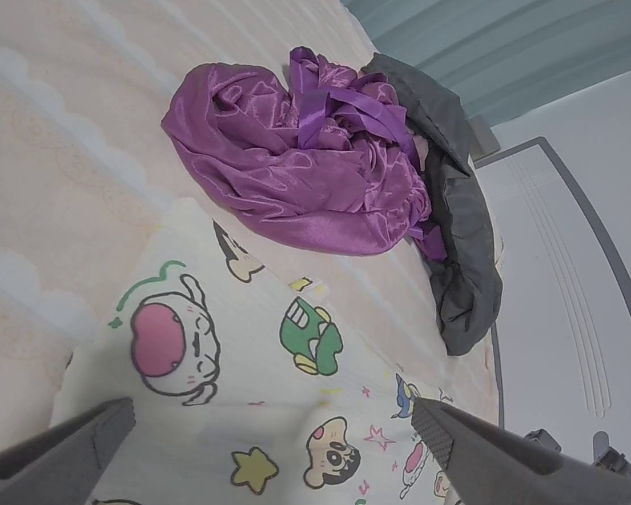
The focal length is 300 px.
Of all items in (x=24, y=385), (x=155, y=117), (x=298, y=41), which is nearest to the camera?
(x=24, y=385)

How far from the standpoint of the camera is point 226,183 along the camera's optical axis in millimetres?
170

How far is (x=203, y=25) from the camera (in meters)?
0.214

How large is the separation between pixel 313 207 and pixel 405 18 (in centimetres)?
141.2

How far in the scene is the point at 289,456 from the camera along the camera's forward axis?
121 mm

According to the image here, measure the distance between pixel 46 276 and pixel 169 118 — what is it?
0.367 ft

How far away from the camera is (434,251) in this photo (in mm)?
461

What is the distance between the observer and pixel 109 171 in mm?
121

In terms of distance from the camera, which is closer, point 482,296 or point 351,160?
point 351,160

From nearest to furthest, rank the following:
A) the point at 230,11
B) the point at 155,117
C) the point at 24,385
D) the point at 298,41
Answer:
the point at 24,385 < the point at 155,117 < the point at 230,11 < the point at 298,41

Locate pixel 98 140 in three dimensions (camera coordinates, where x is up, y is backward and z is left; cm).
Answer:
(5.8, -11.9, 10.7)

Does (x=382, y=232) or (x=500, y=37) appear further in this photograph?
(x=500, y=37)

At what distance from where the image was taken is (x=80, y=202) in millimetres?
106

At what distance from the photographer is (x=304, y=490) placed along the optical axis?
0.385ft

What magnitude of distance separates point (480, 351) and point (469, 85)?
1.344 metres

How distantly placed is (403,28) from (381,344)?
1449 mm

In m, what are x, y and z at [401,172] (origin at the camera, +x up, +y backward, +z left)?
(0.094, -0.344, -0.103)

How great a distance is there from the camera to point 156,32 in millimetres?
168

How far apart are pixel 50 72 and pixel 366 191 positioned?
0.259 m

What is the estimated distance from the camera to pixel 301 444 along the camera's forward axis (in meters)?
0.129

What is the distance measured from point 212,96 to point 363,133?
0.178 metres

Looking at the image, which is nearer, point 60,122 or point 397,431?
point 60,122

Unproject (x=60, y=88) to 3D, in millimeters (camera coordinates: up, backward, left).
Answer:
(87, -106, 127)
